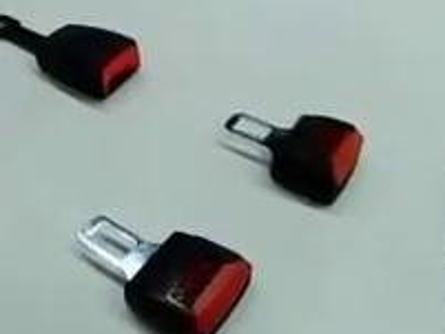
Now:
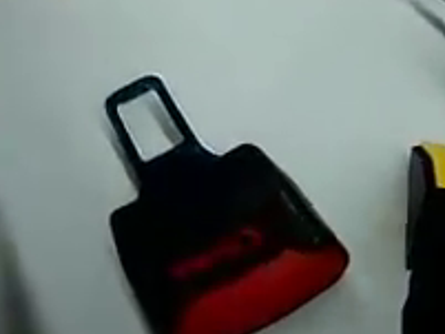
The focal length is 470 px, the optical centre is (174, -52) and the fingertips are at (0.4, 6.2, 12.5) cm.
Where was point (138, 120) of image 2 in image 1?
[103, 240]
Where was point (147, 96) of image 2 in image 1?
[102, 225]
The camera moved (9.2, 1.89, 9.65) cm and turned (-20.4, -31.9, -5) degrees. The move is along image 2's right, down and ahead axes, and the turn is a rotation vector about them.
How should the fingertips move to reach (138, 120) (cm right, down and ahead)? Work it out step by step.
Same point in image 1: (103, 240)
Lens distortion: too large to triangulate
Estimated depth ≈ 15.1 cm
Right of the camera ≈ -1.2 cm
Down from the camera ≈ 5.8 cm
From the fingertips = (right, down, depth) - fingertips = (-1.2, 5.8, 15.1) - (0.4, 6.2, 12.5) = (-1.6, -0.4, 2.6) cm
Between the fingers? no
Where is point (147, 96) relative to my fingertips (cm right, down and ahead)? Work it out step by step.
Same point in image 1: (102, 225)
Lens distortion: too large to triangulate
Estimated depth ≈ 15.8 cm
Right of the camera ≈ -1.0 cm
Down from the camera ≈ 5.2 cm
From the fingertips = (right, down, depth) - fingertips = (-1.0, 5.2, 15.8) - (0.4, 6.2, 12.5) = (-1.4, -1.0, 3.3) cm
Between the fingers? no
